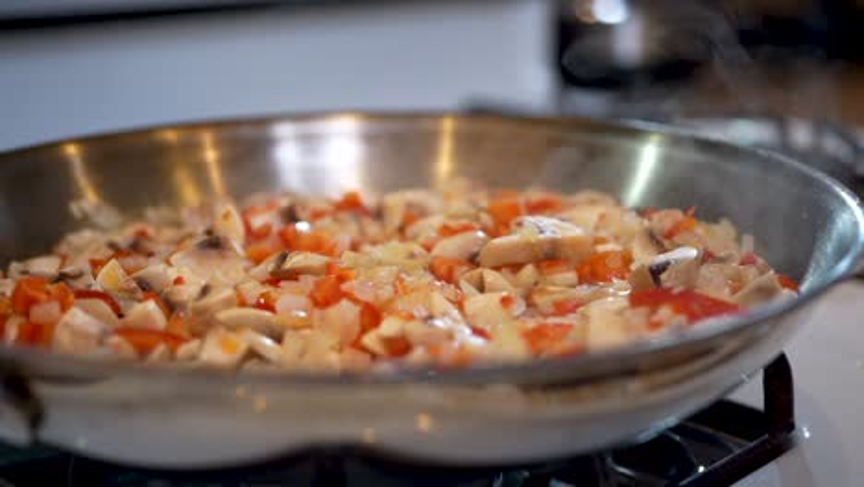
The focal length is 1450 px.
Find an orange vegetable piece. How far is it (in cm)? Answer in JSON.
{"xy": [684, 303], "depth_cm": 41.2}
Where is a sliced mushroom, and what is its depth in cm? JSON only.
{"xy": [538, 242], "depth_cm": 48.4}
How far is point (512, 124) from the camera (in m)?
0.581
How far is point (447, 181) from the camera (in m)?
0.592
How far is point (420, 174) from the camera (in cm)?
59.3
